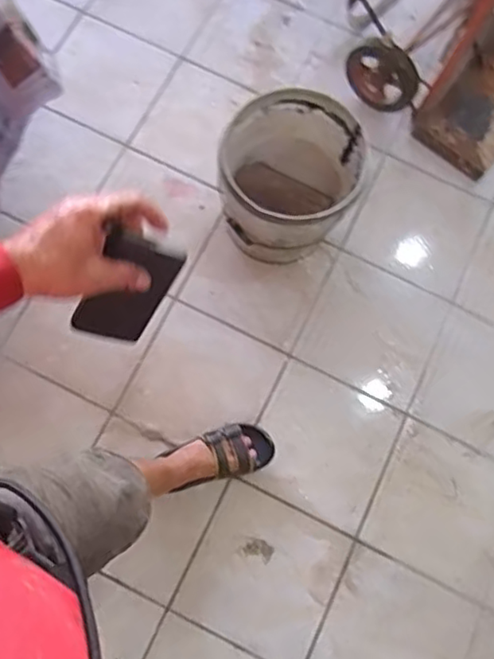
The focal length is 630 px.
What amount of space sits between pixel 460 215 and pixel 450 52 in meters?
0.393

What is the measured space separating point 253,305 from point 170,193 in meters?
0.337

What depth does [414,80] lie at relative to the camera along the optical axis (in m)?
1.501

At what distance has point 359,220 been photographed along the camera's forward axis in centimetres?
155.0

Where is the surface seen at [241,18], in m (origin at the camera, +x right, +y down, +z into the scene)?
(-0.015, -0.824, 1.636)

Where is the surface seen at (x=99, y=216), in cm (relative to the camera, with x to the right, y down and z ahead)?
(-12.2, -9.3, 51.3)

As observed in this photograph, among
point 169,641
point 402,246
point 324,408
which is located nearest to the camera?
point 169,641

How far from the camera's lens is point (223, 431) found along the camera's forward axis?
1.344 meters

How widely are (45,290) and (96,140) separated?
44.55 inches

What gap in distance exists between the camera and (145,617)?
1286mm

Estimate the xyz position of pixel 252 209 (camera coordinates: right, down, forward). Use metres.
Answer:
(0.011, -0.239, 1.244)

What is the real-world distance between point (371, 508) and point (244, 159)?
2.655 ft

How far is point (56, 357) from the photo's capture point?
55.53 inches

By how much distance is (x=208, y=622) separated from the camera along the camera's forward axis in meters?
1.302

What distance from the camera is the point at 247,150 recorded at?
136.3cm

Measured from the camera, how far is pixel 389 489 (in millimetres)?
1395

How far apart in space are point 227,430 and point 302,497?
0.215 meters

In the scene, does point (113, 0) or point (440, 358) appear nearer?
point (440, 358)

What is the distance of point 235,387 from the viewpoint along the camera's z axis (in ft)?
4.620

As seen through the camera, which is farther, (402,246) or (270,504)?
(402,246)

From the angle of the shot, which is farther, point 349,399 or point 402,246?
point 402,246

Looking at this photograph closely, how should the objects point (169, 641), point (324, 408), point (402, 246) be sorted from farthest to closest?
point (402, 246) → point (324, 408) → point (169, 641)

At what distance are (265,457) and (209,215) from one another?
0.587m
